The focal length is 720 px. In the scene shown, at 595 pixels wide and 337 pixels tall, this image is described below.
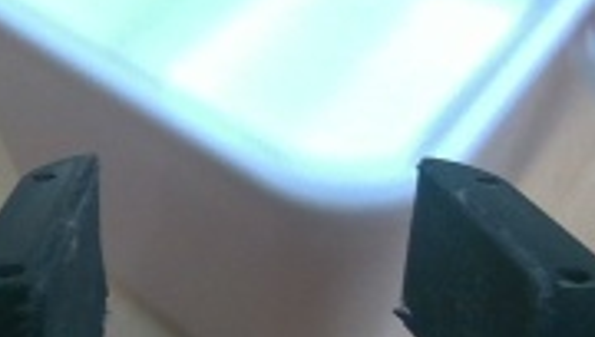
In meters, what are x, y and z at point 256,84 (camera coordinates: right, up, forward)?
(-0.018, 0.034, 0.296)

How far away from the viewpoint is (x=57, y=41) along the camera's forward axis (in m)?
0.169

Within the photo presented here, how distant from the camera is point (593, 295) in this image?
0.075m

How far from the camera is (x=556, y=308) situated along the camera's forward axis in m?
0.075

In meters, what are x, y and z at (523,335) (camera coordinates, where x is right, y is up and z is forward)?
(0.023, -0.017, 0.078)

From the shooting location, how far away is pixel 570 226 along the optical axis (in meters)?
0.289

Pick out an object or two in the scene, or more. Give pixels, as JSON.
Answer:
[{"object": "box", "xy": [183, 259]}]

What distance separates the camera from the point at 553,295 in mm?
75

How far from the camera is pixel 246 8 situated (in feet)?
1.039

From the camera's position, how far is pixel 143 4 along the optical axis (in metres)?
0.278

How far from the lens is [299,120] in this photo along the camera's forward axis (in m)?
0.287
